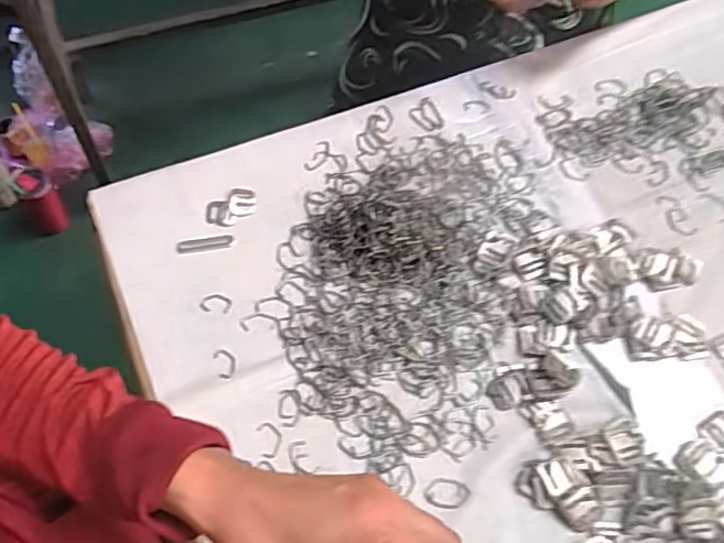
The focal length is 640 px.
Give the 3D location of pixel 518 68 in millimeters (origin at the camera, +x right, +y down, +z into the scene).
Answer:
(184, -241, 812)

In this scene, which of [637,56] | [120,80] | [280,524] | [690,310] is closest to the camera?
[280,524]

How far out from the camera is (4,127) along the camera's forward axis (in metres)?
1.531

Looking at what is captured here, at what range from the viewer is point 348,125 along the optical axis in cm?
74.6

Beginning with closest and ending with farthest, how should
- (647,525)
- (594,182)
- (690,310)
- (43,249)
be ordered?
(647,525) < (690,310) < (594,182) < (43,249)

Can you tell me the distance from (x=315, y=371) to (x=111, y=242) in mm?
255

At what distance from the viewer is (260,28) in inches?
71.57

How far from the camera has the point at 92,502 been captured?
371mm

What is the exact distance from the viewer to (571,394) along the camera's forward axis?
61.6 cm

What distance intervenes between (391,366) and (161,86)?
154.7 centimetres

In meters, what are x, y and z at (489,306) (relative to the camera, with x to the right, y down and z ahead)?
(0.124, 0.036, 0.645)

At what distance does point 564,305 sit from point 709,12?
510 millimetres

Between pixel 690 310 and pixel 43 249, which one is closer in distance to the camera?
pixel 690 310

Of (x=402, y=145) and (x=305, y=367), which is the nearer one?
(x=305, y=367)

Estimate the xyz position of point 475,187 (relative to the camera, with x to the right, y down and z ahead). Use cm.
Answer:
(12.1, -8.9, 71.8)

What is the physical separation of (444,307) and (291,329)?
153 mm

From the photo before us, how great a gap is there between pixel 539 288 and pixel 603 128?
0.240 meters

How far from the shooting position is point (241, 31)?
1822 mm

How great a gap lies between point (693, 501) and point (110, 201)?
0.621m

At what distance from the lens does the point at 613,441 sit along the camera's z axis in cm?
58.6

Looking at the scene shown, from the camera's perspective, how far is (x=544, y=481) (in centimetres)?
55.7

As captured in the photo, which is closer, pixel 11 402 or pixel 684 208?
pixel 11 402

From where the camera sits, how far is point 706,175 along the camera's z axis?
76.1 cm
